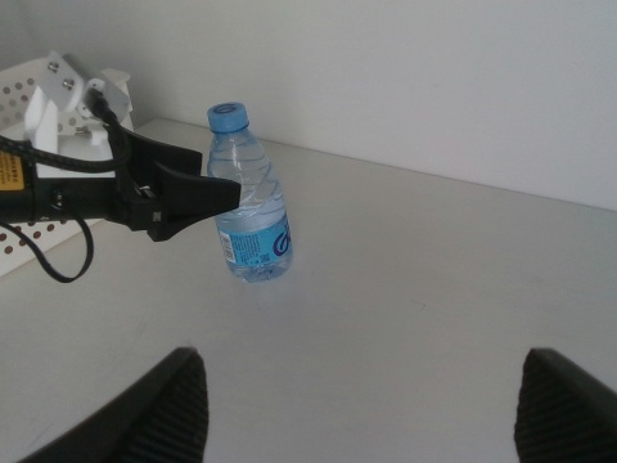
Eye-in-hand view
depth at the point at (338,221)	24.6 in.
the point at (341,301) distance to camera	20.3 in.
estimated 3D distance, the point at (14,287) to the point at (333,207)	13.2 in.
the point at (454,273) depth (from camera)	20.8 in.
